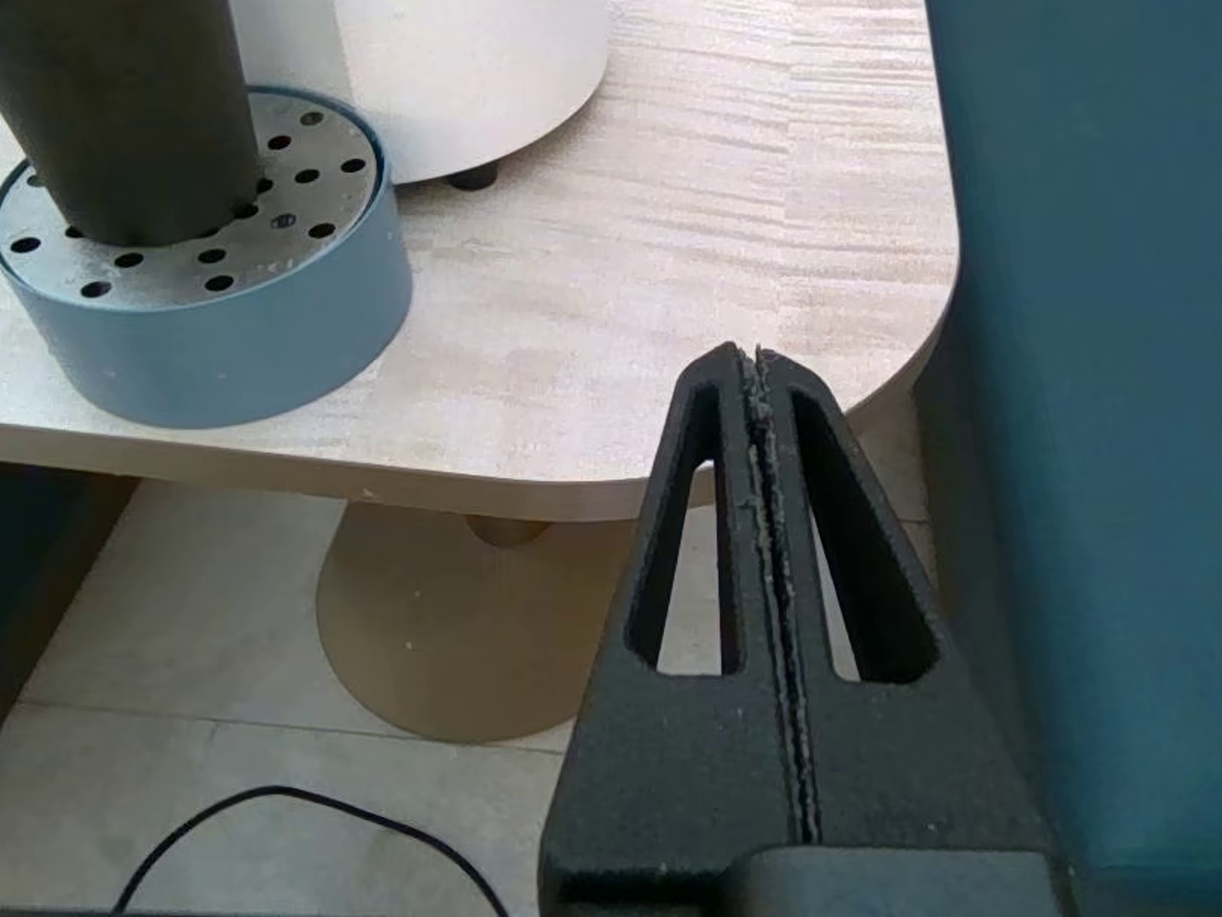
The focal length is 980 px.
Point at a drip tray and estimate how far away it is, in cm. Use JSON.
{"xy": [217, 315], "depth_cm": 27.6}
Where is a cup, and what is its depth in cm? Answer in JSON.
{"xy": [79, 44], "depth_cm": 23.9}
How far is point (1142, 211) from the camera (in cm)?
89.9
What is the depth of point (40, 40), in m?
0.237
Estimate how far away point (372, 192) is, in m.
0.308
